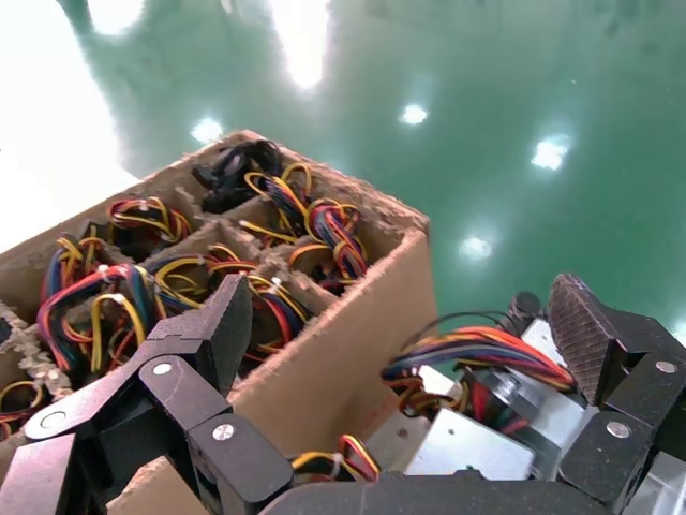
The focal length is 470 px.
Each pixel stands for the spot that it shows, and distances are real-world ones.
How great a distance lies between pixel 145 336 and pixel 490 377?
249 millimetres

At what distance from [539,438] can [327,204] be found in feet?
0.820

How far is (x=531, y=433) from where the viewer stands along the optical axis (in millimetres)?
294

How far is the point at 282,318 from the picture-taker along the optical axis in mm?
341

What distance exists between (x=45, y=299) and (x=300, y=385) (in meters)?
0.222

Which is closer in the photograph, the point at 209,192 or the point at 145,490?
the point at 145,490

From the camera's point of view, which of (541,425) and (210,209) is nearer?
(541,425)

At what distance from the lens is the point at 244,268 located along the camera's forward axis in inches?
16.18

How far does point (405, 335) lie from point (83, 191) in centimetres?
69.7

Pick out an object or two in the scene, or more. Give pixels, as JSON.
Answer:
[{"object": "power supply", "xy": [467, 446]}]

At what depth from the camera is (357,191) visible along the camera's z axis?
0.440m

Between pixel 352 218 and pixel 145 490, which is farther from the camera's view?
pixel 352 218

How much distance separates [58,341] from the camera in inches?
14.14

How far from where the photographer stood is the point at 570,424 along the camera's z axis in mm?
294

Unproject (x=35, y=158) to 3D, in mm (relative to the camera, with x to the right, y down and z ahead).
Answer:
(-589, -190, 926)

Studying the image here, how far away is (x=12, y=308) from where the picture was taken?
389 mm

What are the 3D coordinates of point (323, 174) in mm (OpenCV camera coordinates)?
(-19, -82, 464)

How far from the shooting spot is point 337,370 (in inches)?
13.98
